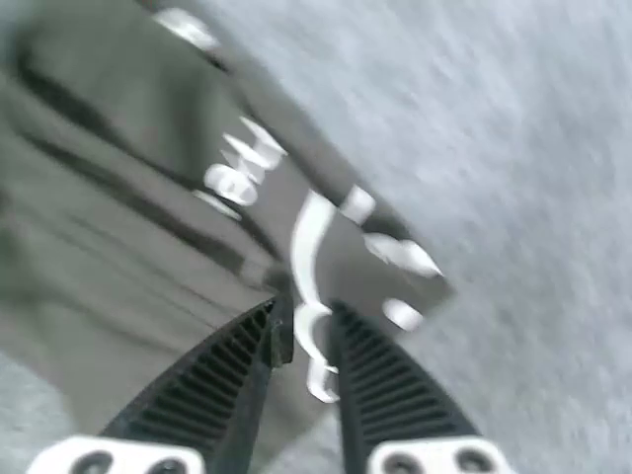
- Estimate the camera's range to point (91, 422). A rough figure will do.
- approx. 20 centimetres
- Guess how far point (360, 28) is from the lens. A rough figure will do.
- approx. 17 centimetres
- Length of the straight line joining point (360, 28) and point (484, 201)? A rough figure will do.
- approx. 9 centimetres
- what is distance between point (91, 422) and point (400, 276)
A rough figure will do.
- approx. 15 centimetres
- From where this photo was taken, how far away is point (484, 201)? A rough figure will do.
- approx. 19 centimetres
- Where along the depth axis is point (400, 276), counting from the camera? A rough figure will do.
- approx. 19 centimetres
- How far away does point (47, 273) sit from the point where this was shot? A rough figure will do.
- approx. 18 centimetres
